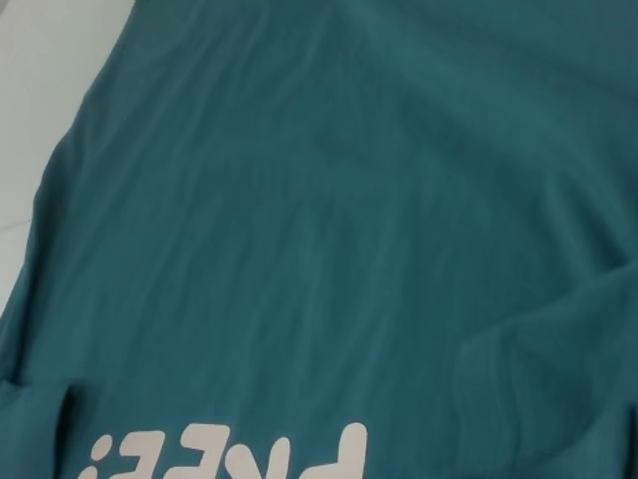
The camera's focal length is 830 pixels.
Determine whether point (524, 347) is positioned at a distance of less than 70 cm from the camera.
Yes.

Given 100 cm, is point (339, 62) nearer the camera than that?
Yes.

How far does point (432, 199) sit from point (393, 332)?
6.7 cm.

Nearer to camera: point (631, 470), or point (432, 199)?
Point (631, 470).

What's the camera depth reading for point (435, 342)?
31.3 cm.

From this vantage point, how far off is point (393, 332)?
33.0 cm.

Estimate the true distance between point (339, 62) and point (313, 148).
6.5 cm.

